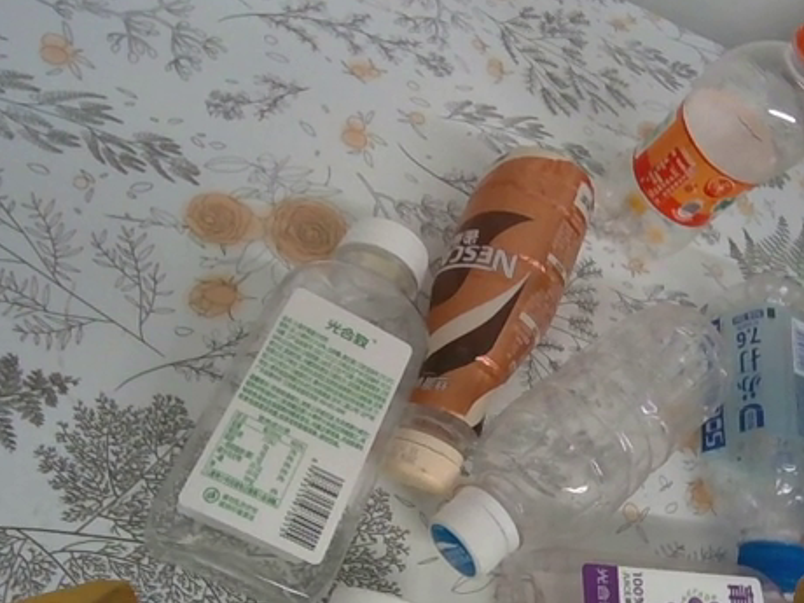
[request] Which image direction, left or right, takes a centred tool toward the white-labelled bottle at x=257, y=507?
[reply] left
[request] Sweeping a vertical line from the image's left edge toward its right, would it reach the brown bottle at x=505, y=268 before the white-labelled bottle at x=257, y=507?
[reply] no
